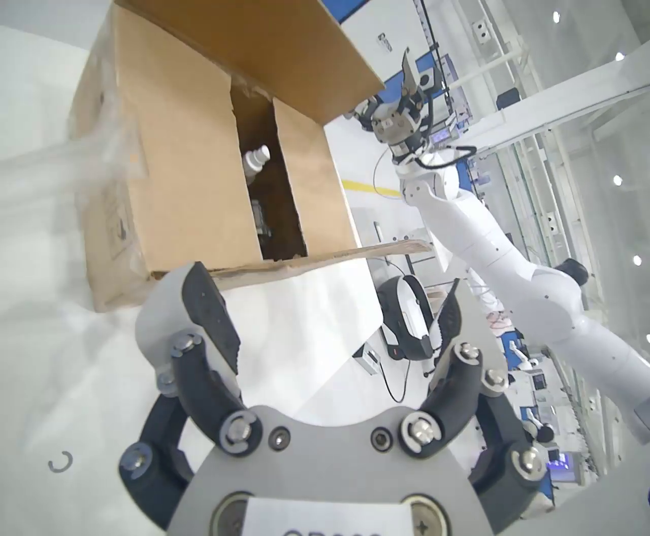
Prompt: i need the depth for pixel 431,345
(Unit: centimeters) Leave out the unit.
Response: 204.5

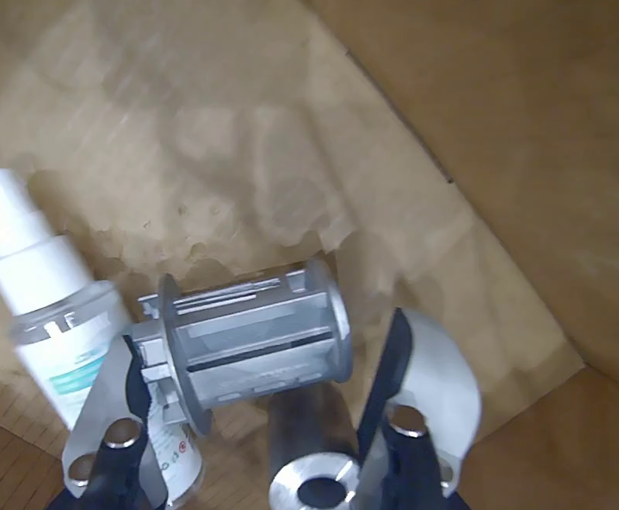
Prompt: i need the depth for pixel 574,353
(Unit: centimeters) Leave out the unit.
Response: 18.1

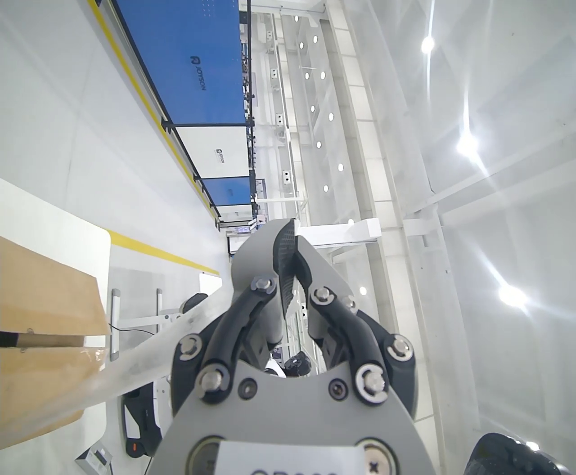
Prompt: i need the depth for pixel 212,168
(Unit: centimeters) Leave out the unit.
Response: 381.6

